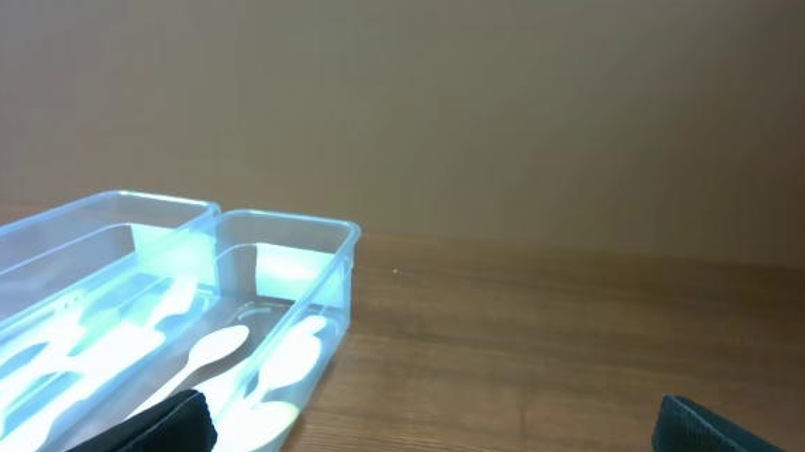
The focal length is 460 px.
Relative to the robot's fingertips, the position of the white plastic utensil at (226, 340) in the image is higher.
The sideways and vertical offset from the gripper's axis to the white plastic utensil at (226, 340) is 18.2cm to the left and 16.7cm down.
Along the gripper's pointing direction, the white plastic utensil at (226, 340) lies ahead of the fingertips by 25.5cm.
